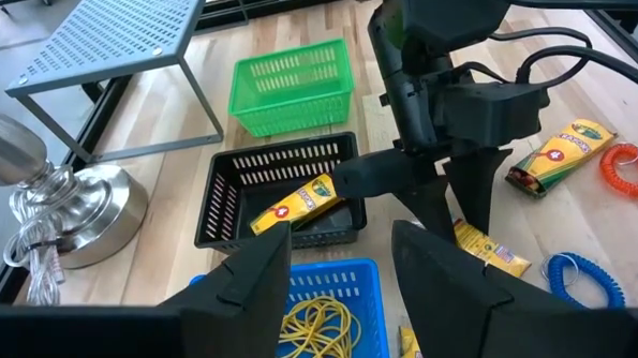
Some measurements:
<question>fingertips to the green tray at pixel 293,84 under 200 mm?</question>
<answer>nope</answer>
